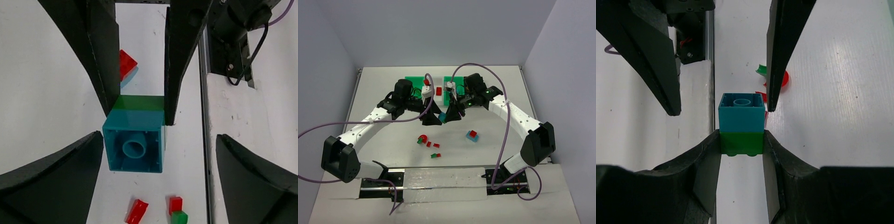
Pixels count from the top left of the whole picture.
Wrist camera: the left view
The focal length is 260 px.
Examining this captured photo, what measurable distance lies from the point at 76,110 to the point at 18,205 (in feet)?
1.03

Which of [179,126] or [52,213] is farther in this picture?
[179,126]

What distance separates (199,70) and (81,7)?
38.7cm

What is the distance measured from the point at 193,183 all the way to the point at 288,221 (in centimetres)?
33.9

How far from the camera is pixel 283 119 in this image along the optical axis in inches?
19.75

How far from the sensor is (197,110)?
1.441ft

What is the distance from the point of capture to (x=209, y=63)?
0.48m

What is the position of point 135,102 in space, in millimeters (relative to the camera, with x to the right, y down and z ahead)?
(-8, -6, 158)

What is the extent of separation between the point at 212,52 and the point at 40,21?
30.6 cm

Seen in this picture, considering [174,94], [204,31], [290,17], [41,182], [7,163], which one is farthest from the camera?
[290,17]

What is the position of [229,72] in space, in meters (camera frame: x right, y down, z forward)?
(0.156, -0.077, 0.480)

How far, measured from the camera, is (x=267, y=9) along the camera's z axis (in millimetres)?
398

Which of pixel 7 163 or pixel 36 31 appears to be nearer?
pixel 7 163

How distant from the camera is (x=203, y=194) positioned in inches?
15.12

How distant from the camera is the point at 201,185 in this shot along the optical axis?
389 mm

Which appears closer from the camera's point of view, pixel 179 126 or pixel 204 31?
pixel 179 126

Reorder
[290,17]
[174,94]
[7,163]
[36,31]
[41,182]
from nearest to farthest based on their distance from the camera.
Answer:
[41,182]
[174,94]
[7,163]
[36,31]
[290,17]

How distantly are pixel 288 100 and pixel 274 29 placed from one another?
0.636ft

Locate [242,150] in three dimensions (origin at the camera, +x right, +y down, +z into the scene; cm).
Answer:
(4.2, 1.7, 11.0)

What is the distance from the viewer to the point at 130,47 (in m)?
0.45

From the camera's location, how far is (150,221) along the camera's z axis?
0.35 metres

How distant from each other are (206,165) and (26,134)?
0.879 feet

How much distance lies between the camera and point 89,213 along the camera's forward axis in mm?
331
